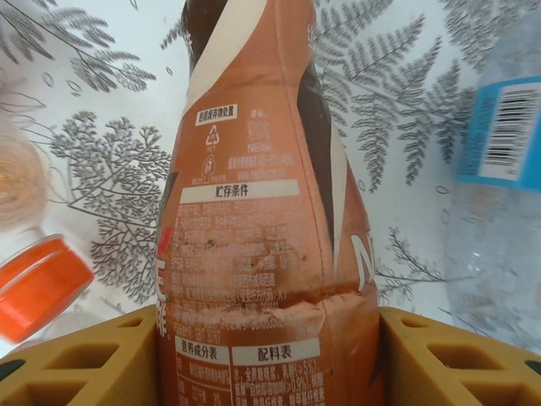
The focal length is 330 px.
Out of the spot at (321, 288) and the spot at (367, 89), which one is the farther away?
Answer:
the spot at (367, 89)
Out of the spot at (252, 89) and the spot at (452, 187), which one is the farther away?
Answer:
the spot at (452, 187)
Out of the brown bottle near (254, 212) and the spot at (424, 305), which one is the farther away?
Answer:
the spot at (424, 305)
depth of the spot at (156, 161)
Give it in mm.
Answer:
141 mm
